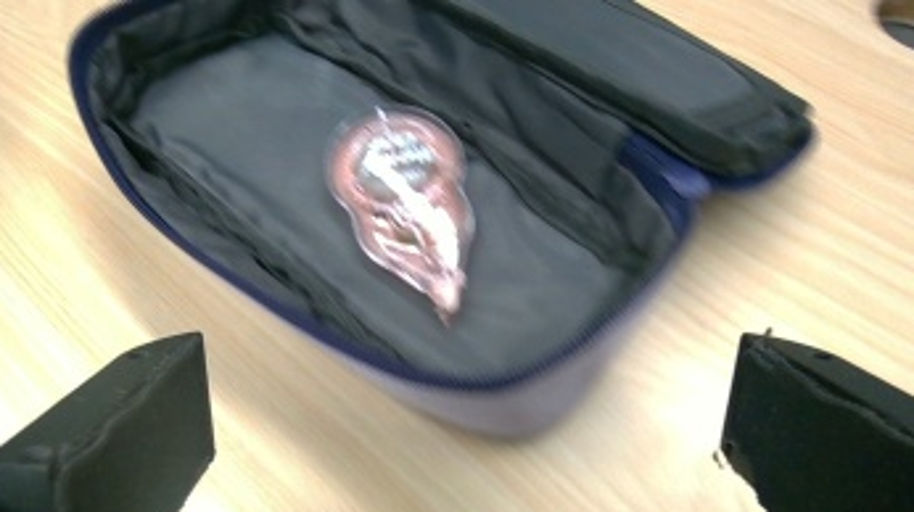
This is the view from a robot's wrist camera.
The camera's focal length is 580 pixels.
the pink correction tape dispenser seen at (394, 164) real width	4.5 cm
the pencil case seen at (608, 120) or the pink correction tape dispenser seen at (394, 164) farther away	The pink correction tape dispenser
